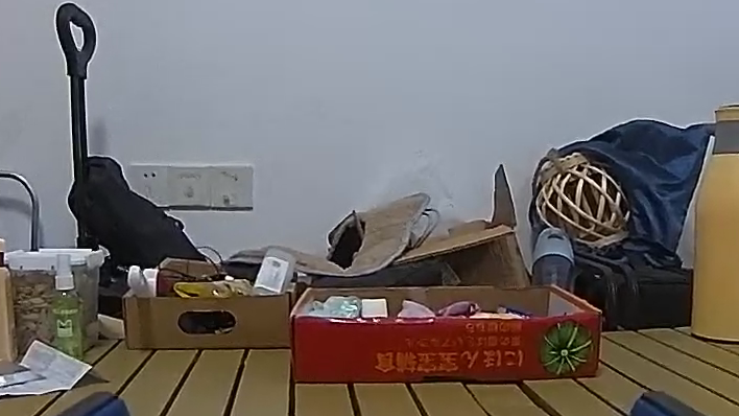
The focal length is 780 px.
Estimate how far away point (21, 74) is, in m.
1.484
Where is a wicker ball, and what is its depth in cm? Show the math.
Pixel: (579, 195)
Opposite edges: (537, 171), (628, 228)
Size in the image = sqrt((628 - 537)^2 + (228 - 171)^2) = 107 px
Real size ≈ 21.0 cm
Distance = focal length * real size / size in the image = 780 * 21.0 / 107 = 153.1 cm
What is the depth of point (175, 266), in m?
1.202
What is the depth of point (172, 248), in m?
1.308
